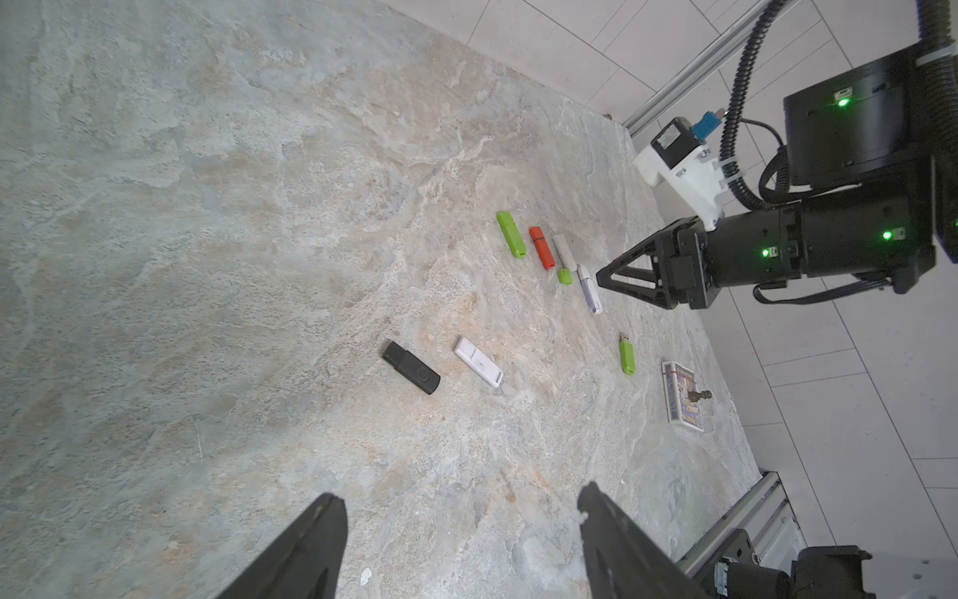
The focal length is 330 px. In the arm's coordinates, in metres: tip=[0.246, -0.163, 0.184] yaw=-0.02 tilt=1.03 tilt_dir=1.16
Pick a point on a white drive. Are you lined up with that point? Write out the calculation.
White drive: pixel (478, 361)
Going straight down, the gripper lands at: (329, 493)
Error right in the picture ≈ 0.118 m
Error up in the picture ≈ 0.105 m
Picture right, in the arm's axes = (cos(yaw), sin(yaw)) = (cos(-0.02), sin(-0.02)) = (1.000, -0.020)
Picture up, in the arm's axes = (-sin(yaw), cos(yaw)) = (0.020, 1.000)
Move = error right × picture right + error up × picture up = 0.118 × (1.000, -0.020) + 0.105 × (0.020, 1.000) = (0.120, 0.103) m
Target = tip + move = (0.246, -0.163) + (0.120, 0.103) = (0.366, -0.060) m
Length of the move = √(0.120² + 0.103²) = 0.158 m
Lined up (within 0.02 m)? 0.158 ≥ 0.02, so no
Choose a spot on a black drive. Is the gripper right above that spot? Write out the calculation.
Black drive: pixel (412, 367)
Going straight down, the gripper lands at: (329, 493)
Error right in the picture ≈ 0.049 m
Error up in the picture ≈ 0.087 m
Picture right, in the arm's axes = (cos(yaw), sin(yaw)) = (cos(-0.02), sin(-0.02)) = (1.000, -0.020)
Picture up, in the arm's axes = (-sin(yaw), cos(yaw)) = (0.020, 1.000)
Move = error right × picture right + error up × picture up = 0.049 × (1.000, -0.020) + 0.087 × (0.020, 1.000) = (0.051, 0.086) m
Target = tip + move = (0.246, -0.163) + (0.051, 0.086) = (0.297, -0.077) m
Length of the move = √(0.051² + 0.086²) = 0.100 m
Lined up (within 0.02 m)? 0.100 ≥ 0.02, so no
